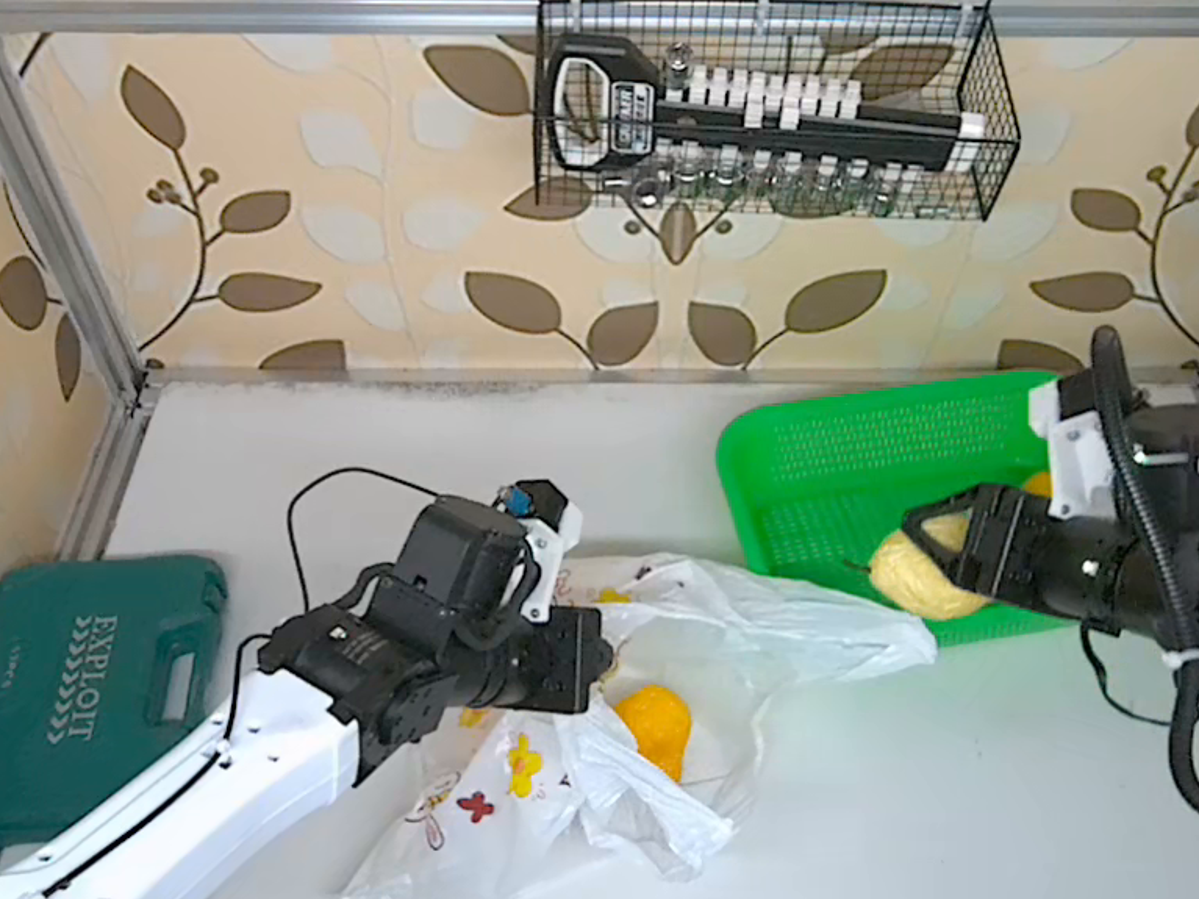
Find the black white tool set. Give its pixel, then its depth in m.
(615, 102), 0.855 m
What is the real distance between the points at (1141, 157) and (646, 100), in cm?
51.9
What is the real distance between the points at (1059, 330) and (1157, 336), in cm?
11.6
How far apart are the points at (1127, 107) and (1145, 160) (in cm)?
6.3
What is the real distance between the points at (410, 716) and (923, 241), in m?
0.789
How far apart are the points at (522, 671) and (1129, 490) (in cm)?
35.4
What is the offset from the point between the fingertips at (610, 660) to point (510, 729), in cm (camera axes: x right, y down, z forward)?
-7.0, 4.6, -1.4
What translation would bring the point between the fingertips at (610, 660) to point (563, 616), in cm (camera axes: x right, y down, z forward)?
-3.0, -4.1, -9.5
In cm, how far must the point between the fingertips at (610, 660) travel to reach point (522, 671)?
12.9
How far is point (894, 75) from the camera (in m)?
0.976
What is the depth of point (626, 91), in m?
0.843
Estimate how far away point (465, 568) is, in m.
0.623
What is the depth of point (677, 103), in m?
0.845
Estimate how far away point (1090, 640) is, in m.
0.662
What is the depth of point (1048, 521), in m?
0.673
